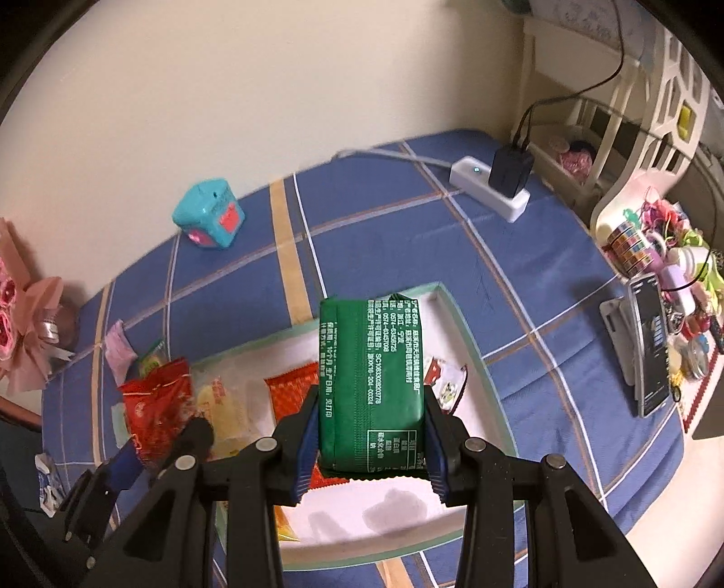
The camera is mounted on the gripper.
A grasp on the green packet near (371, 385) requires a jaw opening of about 38 millimetres.
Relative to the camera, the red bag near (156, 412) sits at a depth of 106 millimetres.
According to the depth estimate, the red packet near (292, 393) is 257 millimetres from the camera.
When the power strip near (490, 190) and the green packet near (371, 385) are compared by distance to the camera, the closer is the green packet.
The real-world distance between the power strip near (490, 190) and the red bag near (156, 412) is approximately 411 millimetres.
